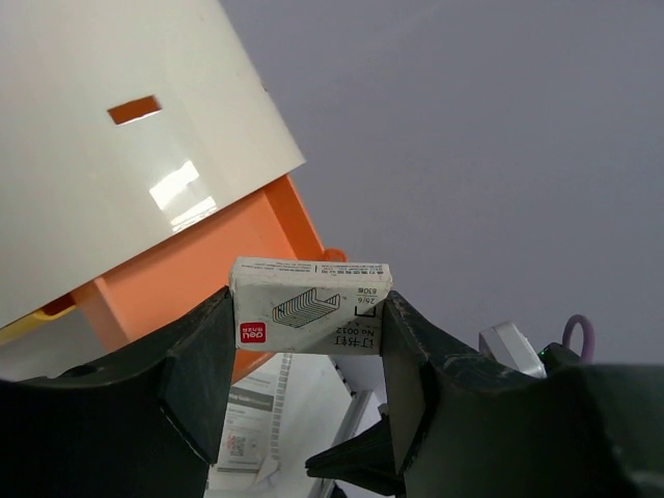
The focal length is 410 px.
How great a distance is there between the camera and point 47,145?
0.171 metres

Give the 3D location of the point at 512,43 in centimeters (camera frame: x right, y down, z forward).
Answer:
(20.2, -22.6, 43.4)

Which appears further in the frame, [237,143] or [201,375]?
[237,143]

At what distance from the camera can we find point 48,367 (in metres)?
0.334

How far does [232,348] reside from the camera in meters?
0.136

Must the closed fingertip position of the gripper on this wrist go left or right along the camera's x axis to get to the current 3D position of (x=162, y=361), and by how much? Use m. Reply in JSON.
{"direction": "left", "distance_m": 0.027}

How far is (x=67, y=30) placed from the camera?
0.170 metres

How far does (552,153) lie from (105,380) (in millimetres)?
517

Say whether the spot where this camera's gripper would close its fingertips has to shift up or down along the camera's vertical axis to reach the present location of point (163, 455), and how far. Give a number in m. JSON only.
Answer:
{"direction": "down", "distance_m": 0.023}

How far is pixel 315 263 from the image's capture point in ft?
0.467

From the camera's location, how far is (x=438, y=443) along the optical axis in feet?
0.236

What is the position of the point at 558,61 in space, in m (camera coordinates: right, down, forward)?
(0.248, -0.202, 0.426)

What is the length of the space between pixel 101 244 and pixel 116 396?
0.139 meters

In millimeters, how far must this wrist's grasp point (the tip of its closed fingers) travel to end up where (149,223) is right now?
87

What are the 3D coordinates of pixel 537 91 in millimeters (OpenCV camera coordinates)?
(236, -177, 444)

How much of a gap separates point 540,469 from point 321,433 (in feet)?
1.963

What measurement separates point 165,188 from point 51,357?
0.804ft

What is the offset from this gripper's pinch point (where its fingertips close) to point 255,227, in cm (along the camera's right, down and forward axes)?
(-5.0, -3.7, 17.8)

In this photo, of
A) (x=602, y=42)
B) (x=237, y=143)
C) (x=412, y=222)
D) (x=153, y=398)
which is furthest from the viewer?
(x=412, y=222)

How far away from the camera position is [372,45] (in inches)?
19.03

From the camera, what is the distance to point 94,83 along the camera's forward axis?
175 millimetres

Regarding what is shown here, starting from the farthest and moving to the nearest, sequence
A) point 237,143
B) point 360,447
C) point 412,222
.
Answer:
1. point 412,222
2. point 360,447
3. point 237,143

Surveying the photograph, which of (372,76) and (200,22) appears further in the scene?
(372,76)

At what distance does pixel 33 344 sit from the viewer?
33.0cm

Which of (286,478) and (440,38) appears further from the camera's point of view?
(286,478)

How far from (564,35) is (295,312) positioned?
17.74 inches

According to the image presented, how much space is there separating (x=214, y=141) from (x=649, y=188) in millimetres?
479
